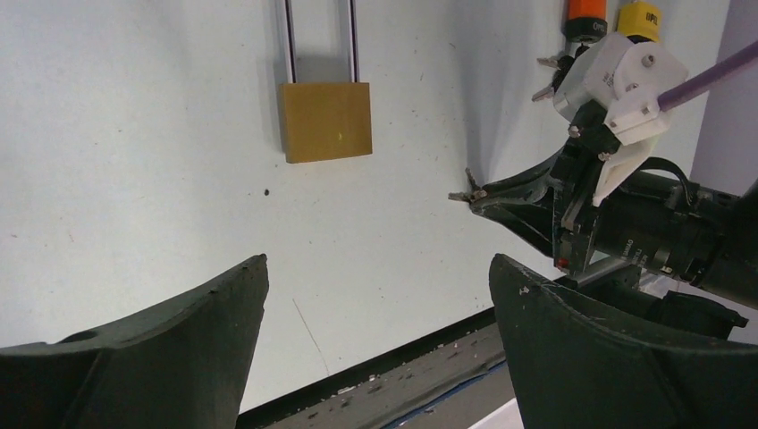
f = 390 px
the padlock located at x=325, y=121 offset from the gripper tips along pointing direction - 0.107 m.
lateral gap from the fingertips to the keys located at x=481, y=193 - Right 0.086 m.
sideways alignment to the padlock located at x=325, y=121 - Left 0.031 m.
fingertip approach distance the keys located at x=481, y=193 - 0.142 m.
